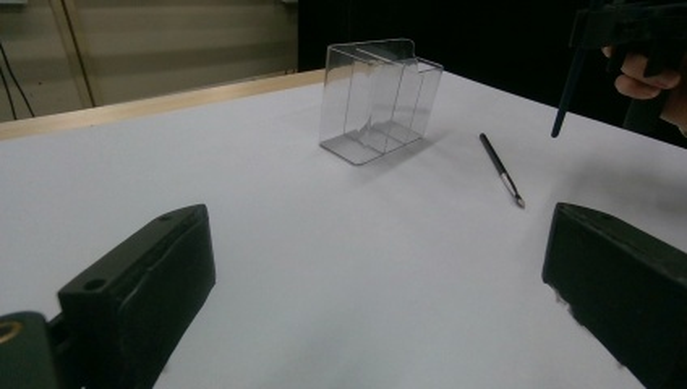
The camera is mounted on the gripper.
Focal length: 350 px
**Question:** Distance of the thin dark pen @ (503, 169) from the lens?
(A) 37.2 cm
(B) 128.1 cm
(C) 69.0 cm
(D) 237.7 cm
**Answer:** (A) 37.2 cm

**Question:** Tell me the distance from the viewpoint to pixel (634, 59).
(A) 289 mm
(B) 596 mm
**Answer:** (A) 289 mm

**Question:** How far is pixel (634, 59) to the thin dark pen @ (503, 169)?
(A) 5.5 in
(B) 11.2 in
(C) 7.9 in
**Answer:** (A) 5.5 in

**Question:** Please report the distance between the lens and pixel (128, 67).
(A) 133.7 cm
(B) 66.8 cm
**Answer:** (A) 133.7 cm

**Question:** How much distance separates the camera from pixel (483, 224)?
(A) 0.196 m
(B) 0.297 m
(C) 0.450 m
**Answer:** (B) 0.297 m

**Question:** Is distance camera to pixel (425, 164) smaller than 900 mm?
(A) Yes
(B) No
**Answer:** (A) Yes

